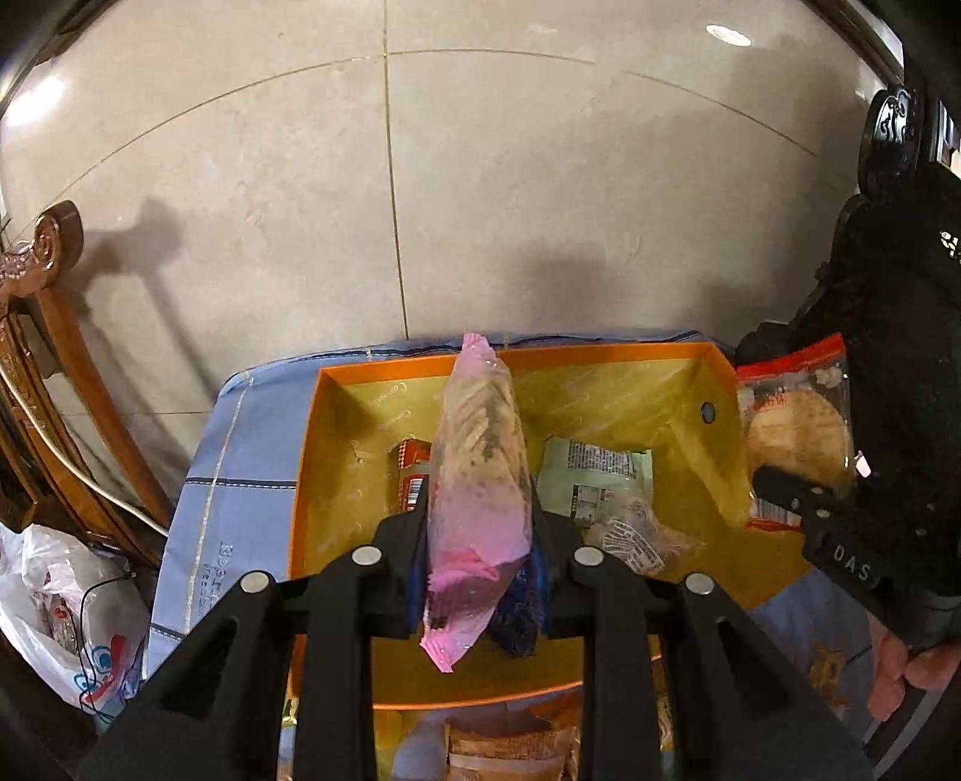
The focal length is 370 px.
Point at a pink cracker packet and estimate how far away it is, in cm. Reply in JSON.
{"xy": [477, 480], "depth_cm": 9.8}
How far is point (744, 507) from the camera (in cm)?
23.8
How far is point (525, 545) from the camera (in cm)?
9.0
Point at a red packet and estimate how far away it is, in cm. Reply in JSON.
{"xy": [411, 474], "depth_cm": 30.3}
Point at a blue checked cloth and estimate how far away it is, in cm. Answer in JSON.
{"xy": [240, 456], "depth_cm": 32.5}
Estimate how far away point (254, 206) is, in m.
0.257
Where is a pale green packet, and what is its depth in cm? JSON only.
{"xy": [592, 474], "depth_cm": 29.7}
